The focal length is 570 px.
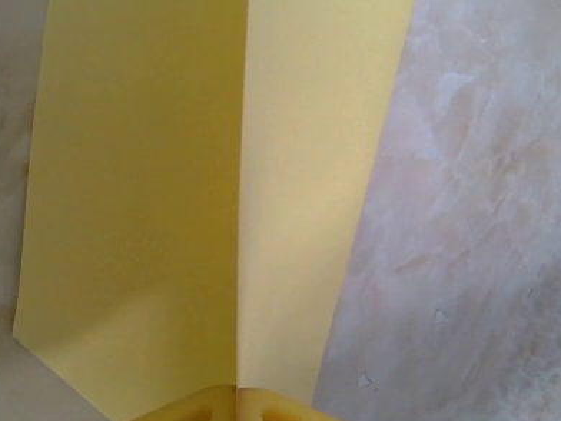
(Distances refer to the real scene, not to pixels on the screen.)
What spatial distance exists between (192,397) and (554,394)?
1.587 ft

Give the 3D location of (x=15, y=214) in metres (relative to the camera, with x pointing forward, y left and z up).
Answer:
(0.091, 0.044, -0.001)

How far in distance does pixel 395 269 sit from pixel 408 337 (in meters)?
0.042

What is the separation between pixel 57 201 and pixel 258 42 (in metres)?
0.046

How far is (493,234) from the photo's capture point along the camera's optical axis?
25.6 centimetres

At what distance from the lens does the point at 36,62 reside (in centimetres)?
8.5

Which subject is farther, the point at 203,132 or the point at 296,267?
the point at 296,267

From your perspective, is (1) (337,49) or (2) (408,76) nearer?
(1) (337,49)

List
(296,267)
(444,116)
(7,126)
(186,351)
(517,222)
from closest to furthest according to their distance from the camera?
(7,126) → (186,351) → (296,267) → (444,116) → (517,222)

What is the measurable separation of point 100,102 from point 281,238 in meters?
0.055

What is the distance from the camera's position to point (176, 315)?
0.107m

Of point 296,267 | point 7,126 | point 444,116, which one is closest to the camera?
point 7,126

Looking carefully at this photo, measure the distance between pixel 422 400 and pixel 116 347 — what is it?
0.195 m

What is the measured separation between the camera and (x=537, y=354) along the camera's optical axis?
1.293 ft

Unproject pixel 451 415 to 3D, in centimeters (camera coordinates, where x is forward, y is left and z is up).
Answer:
(30.1, -8.9, -10.7)

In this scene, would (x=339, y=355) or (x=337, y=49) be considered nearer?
(x=337, y=49)

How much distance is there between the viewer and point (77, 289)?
9.6 centimetres

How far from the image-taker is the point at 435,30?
16.7 centimetres

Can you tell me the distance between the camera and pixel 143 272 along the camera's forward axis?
10.1cm

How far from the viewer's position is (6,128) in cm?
8.5

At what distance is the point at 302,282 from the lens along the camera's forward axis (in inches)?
5.54

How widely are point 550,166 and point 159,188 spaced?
0.238m

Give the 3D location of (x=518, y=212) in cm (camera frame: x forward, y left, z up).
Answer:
(27.0, -11.0, -0.1)
